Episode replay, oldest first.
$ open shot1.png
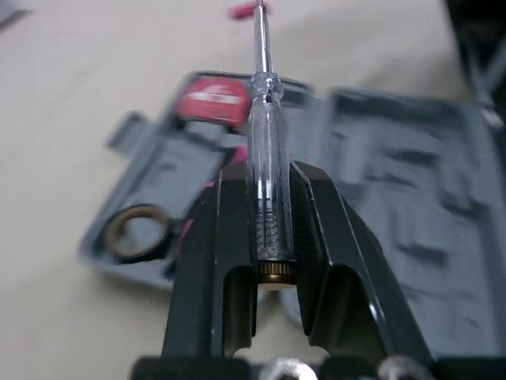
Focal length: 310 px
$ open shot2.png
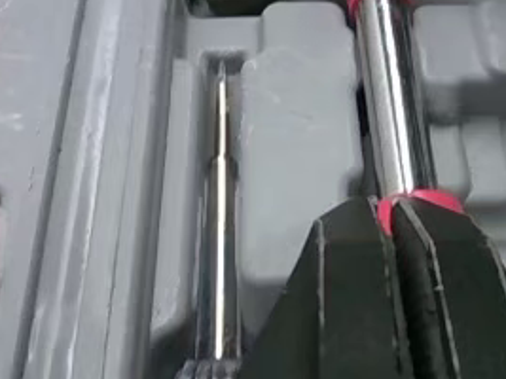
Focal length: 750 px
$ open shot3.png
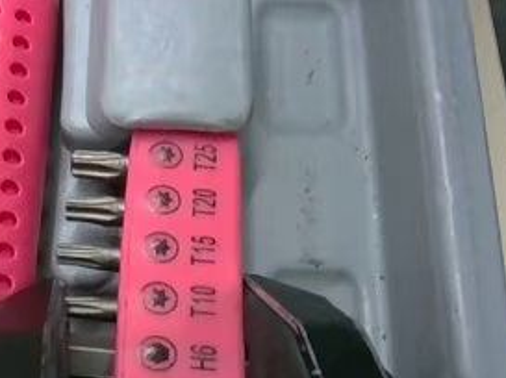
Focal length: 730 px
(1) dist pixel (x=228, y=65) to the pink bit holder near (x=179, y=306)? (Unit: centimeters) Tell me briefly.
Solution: Somewhere around 3.7 cm.
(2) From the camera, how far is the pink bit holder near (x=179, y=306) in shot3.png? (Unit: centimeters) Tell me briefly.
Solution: Depth: 9.4 cm.
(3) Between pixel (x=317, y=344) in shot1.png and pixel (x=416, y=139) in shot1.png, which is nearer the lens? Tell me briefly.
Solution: That's pixel (x=317, y=344) in shot1.png.
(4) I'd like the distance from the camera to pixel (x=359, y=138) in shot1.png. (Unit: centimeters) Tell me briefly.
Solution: The depth is 27.2 cm.
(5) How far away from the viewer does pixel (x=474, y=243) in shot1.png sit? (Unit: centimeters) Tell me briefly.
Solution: Pixel (x=474, y=243) in shot1.png sits about 19.7 cm away.
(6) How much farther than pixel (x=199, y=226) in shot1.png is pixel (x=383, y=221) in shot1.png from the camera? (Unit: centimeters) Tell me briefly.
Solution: The gap is 14.9 cm.
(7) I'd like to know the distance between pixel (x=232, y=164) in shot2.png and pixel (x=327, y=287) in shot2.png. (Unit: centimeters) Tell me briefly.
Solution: They're about 5.1 cm apart.
